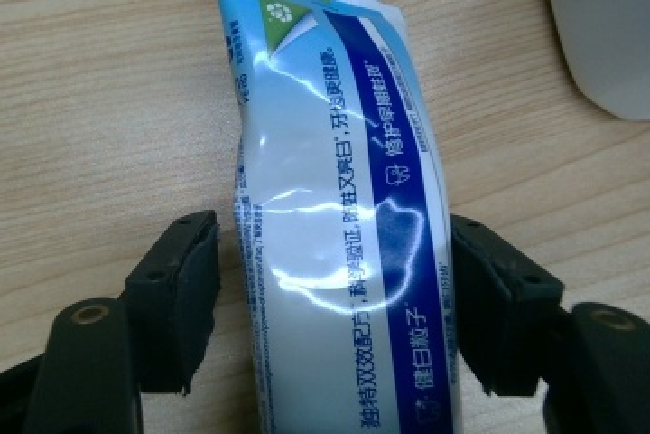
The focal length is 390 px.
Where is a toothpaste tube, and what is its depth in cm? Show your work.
Pixel: (342, 201)
Opposite edges: (237, 223), (446, 208)
Size in the image = √((446 − 237)² + (223 − 208)²) = 210 px
Real size ≈ 4.5 cm
Depth = focal length × real size ÷ size in the image = 390 × 4.5 ÷ 210 = 8.4 cm
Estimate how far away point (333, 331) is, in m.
0.077
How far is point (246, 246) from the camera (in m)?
0.083
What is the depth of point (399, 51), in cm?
9.9
